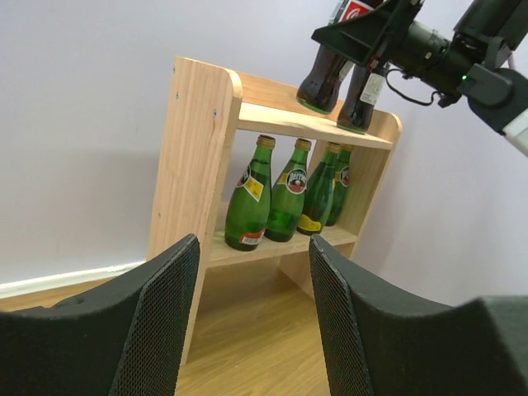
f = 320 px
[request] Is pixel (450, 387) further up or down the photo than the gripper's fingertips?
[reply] Down.
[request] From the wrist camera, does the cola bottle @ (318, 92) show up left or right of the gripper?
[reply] Right.
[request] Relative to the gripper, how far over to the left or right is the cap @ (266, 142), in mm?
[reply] Right by 8 mm.
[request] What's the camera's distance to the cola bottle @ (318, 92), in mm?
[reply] 475 mm.
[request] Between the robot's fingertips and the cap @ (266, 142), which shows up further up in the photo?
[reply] The cap @ (266, 142).
